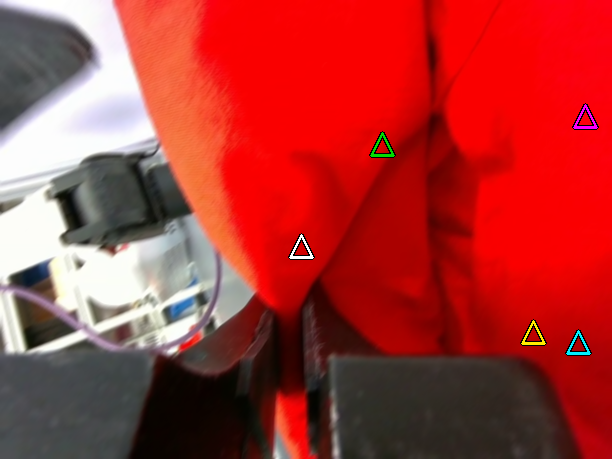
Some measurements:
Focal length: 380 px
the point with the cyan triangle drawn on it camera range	10.2 centimetres
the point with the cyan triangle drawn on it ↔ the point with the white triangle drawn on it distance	8.1 centimetres
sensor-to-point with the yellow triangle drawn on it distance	11.3 centimetres
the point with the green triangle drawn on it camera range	11.7 centimetres
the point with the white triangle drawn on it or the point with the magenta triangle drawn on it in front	the point with the magenta triangle drawn on it
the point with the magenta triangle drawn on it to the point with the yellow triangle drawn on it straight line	6.3 centimetres
